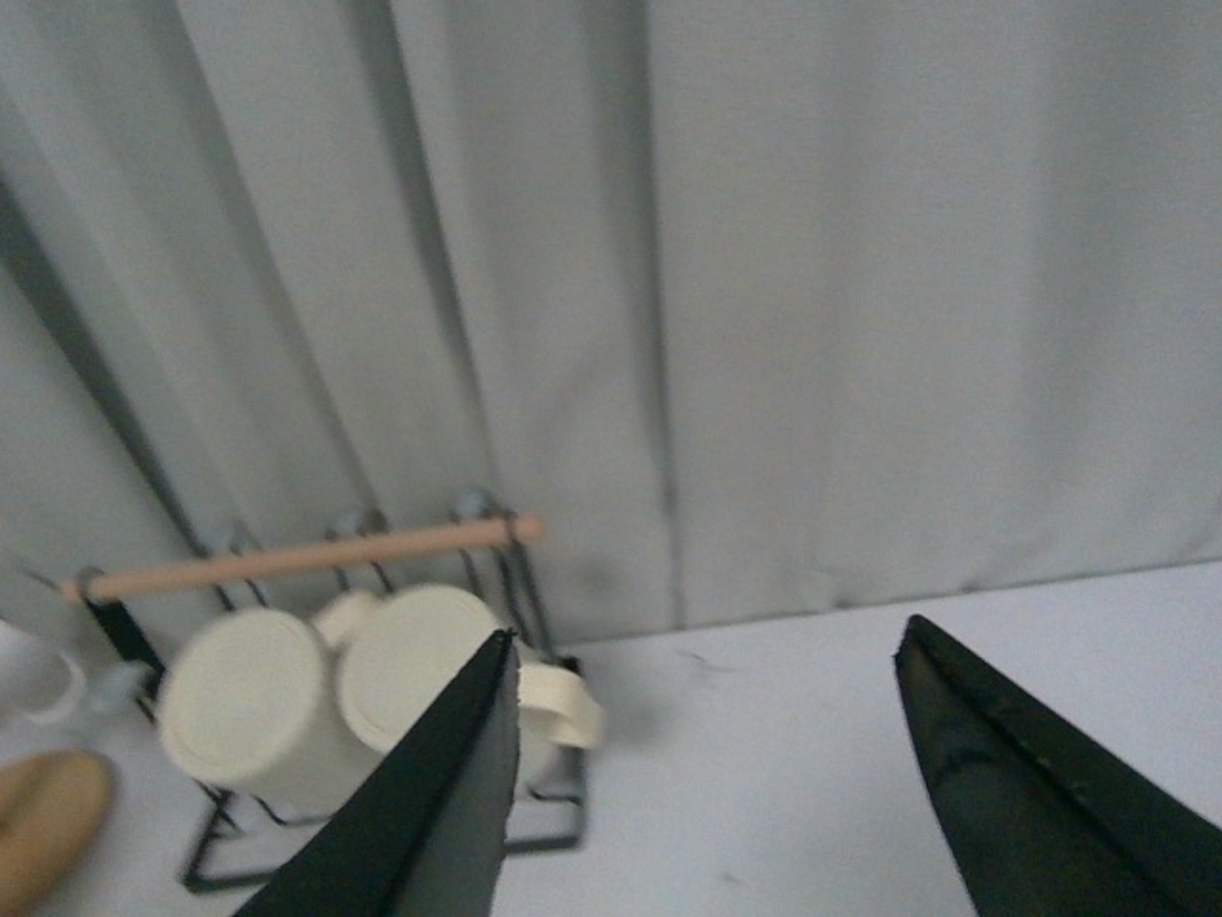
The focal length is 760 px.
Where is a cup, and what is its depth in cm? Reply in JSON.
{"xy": [249, 715], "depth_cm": 31.5}
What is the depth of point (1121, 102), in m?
0.317
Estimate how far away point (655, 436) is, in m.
0.412
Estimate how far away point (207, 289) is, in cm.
34.9
